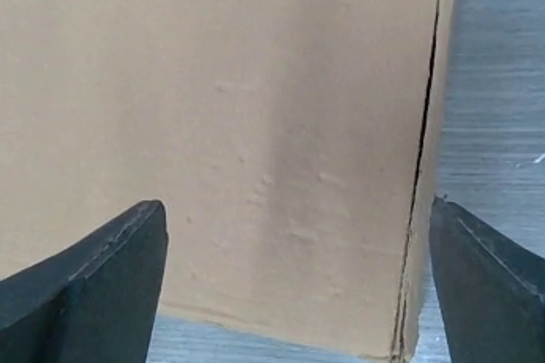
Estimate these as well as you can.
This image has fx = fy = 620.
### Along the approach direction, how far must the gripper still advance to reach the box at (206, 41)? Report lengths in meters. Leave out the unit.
0.106

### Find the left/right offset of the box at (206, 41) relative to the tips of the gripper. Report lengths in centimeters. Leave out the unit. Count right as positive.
-3.6

